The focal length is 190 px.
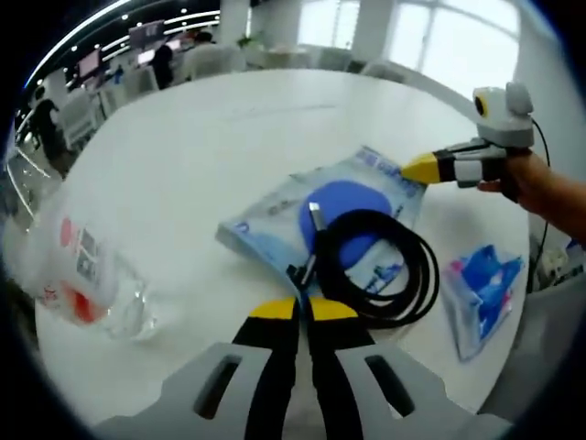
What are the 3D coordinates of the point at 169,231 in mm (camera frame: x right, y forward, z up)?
(-127, 157, -15)

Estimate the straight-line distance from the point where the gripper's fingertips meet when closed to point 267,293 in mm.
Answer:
25

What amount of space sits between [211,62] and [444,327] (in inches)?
88.52

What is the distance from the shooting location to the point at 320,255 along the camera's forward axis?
0.447 ft

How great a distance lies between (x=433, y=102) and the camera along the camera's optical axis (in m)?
0.948

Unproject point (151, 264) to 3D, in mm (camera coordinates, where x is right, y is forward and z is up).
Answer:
(-134, 133, -44)

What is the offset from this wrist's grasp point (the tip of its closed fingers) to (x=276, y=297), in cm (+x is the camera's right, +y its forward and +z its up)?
(-1.6, 0.9, -1.0)

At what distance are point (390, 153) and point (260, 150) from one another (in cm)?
21.0

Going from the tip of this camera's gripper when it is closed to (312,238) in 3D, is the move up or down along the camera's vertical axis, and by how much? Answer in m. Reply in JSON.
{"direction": "up", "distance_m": 0.032}

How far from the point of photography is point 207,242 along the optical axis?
156mm

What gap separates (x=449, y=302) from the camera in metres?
0.129

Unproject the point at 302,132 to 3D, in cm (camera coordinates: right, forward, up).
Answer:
(0.3, 29.8, 13.6)

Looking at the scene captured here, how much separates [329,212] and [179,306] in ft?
0.499

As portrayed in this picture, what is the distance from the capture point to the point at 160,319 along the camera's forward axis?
0.347ft

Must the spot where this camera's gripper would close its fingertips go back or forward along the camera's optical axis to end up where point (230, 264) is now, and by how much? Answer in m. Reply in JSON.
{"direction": "forward", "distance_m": 0.022}

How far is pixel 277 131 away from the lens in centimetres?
29.4

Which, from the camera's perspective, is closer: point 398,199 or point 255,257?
point 255,257

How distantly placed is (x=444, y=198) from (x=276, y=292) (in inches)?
10.55

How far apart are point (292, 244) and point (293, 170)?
0.111 m

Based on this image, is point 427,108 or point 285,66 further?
point 285,66

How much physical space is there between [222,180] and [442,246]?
26.6 centimetres

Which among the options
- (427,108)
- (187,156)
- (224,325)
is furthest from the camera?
(427,108)

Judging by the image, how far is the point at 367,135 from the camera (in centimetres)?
32.4

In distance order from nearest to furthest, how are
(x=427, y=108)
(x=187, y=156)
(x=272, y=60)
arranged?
(x=187, y=156)
(x=427, y=108)
(x=272, y=60)

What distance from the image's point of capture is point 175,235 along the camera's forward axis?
0.511ft

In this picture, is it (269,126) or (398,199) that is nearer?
(398,199)

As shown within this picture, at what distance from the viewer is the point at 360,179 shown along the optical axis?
0.691 ft
